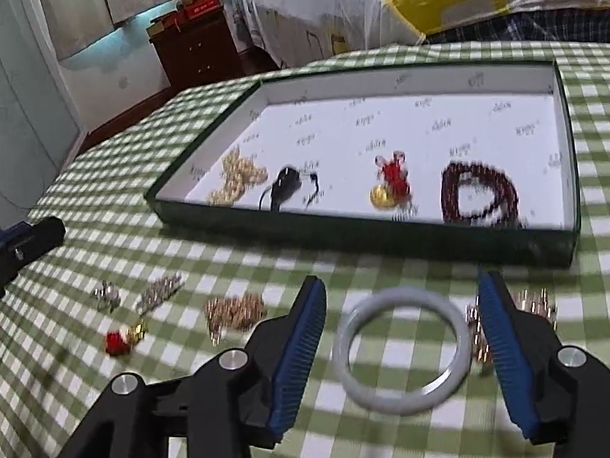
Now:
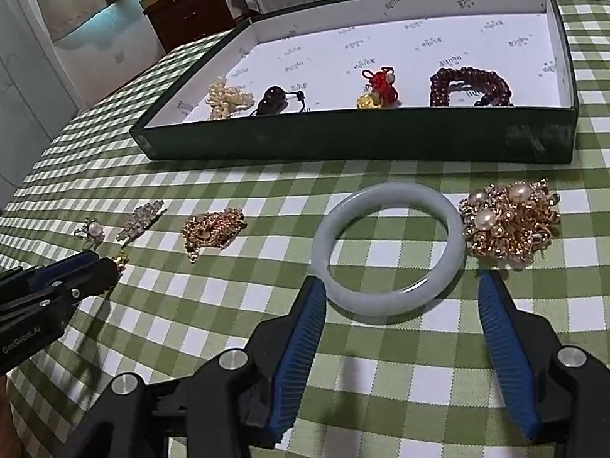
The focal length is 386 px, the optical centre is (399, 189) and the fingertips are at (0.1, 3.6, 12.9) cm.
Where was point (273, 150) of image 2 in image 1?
[289, 235]
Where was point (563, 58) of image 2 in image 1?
[567, 153]
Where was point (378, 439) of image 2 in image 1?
out of view
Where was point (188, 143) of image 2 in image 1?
[204, 218]
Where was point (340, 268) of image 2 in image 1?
[358, 366]
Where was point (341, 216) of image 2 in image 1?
[358, 317]
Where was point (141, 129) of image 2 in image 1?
[154, 197]
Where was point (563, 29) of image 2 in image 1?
[569, 115]
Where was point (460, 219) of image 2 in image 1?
[467, 328]
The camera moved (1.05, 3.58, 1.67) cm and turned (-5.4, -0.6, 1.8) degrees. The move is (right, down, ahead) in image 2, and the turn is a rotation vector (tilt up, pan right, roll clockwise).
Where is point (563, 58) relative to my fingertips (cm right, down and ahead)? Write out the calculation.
Same point in image 1: (567, 153)
Lens distortion: too large to triangulate
Depth by eye ≈ 20.8 cm
Right of the camera ≈ 9.9 cm
Down from the camera ≈ -7.9 cm
From the fingertips = (right, down, depth) - fingertips = (9.9, -7.9, 20.8) - (0.1, 3.6, 12.9) = (9.8, -11.5, 7.9) cm
If I closed now, would that point be between the fingertips? no
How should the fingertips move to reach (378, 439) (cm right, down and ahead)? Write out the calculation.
Same point in image 1: out of view, so can't triangulate
Depth by eye ≈ 11.4 cm
Right of the camera ≈ -0.7 cm
Down from the camera ≈ 8.7 cm
From the fingertips = (right, down, depth) - fingertips = (-0.7, 8.7, 11.4) - (0.1, 3.6, 12.9) = (-0.8, 5.1, -1.5) cm
If I closed now, would that point be between the fingertips? no
